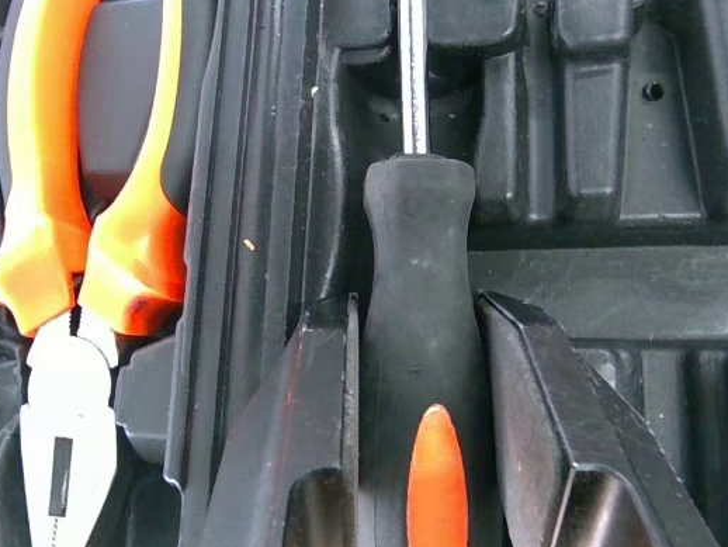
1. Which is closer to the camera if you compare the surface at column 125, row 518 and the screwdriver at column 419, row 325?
the screwdriver at column 419, row 325
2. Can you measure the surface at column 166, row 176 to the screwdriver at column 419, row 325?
6 centimeters
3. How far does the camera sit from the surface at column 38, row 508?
11 centimeters
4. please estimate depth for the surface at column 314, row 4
11 centimeters
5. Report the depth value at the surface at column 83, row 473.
10 centimeters
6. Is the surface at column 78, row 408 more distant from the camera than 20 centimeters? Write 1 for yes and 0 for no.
0
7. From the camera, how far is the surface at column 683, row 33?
9 centimeters
